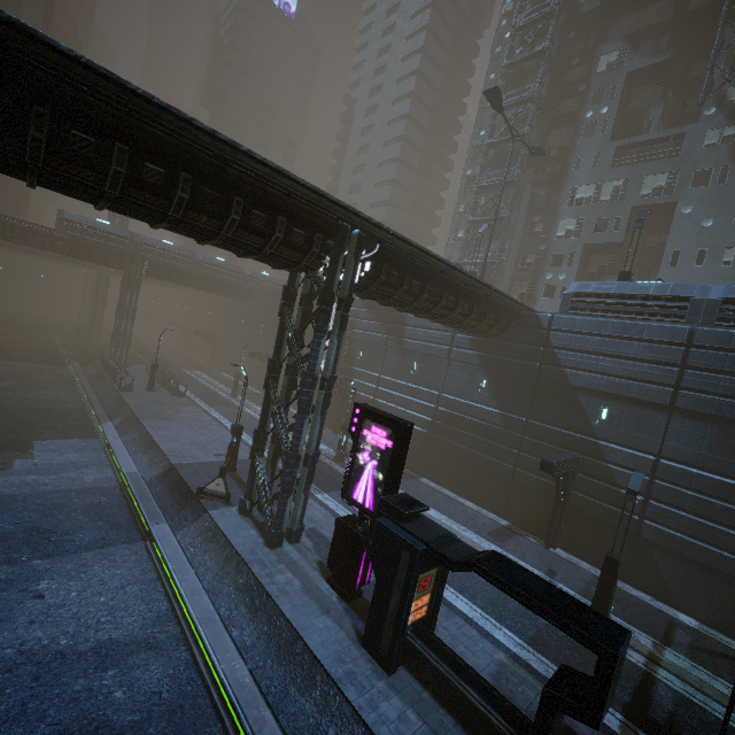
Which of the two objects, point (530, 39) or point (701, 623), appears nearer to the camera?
point (701, 623)

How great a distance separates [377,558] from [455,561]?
2.32 meters

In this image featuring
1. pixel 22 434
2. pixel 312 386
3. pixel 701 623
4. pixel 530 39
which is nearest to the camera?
pixel 312 386

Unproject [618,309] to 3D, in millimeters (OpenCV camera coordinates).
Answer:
(12632, -2920, 18500)

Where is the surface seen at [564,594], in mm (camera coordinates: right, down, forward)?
(4225, 4865, 7883)

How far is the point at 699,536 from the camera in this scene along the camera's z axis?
15.1 meters

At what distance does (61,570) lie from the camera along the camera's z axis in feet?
38.8

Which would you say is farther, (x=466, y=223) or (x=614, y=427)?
(x=466, y=223)

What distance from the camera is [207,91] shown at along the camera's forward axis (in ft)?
224

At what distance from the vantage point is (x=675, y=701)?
10.6 metres

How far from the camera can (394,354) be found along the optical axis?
94.2 feet

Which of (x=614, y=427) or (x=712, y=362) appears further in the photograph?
(x=614, y=427)

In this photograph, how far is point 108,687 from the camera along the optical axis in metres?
8.66

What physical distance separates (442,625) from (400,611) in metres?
3.34

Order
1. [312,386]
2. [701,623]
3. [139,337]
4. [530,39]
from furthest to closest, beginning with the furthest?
[139,337], [530,39], [701,623], [312,386]

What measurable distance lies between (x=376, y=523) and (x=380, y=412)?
324 centimetres

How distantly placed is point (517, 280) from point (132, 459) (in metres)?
35.3

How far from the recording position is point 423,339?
2658 cm

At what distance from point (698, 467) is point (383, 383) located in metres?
18.8

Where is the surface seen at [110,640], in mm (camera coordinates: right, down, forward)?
(-6864, 7294, 9828)

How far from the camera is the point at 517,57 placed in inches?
1508

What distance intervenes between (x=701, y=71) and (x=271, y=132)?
6322 cm

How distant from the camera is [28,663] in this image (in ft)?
28.9
